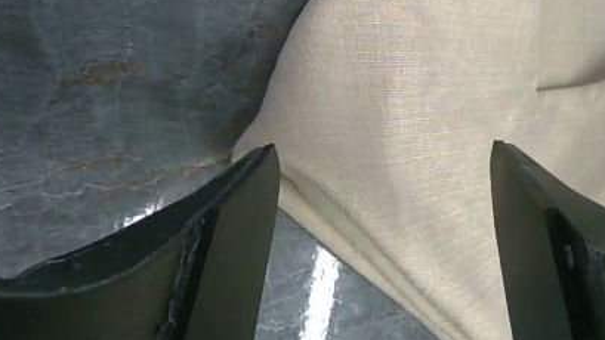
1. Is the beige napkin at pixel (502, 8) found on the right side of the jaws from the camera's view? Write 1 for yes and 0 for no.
1
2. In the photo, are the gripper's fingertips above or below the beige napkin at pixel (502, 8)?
below
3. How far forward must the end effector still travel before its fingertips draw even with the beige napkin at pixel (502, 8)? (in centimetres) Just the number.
12.0
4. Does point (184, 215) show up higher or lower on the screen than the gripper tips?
lower
